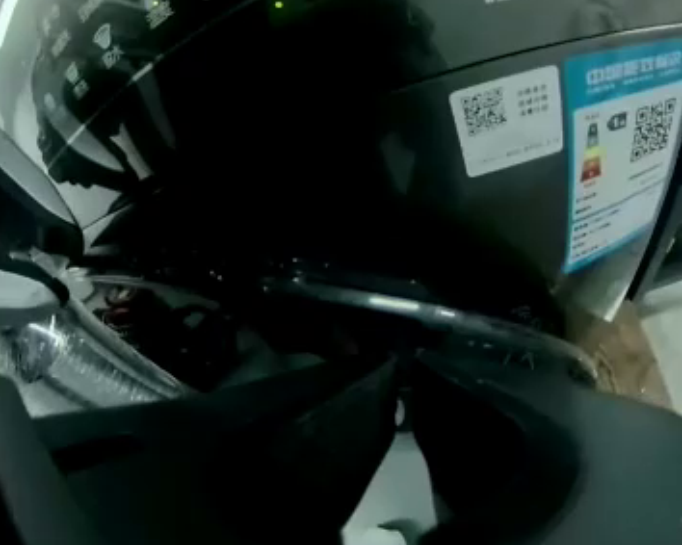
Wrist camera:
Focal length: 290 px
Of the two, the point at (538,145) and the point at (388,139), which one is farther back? the point at (388,139)
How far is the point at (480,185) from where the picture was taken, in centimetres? approximately 9.7 centimetres
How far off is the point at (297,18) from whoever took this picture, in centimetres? approximately 6.4 centimetres
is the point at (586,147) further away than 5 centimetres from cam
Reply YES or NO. YES
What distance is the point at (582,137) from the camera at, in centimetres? approximately 7.4 centimetres
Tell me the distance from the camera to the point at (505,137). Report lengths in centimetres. approximately 8.0 centimetres
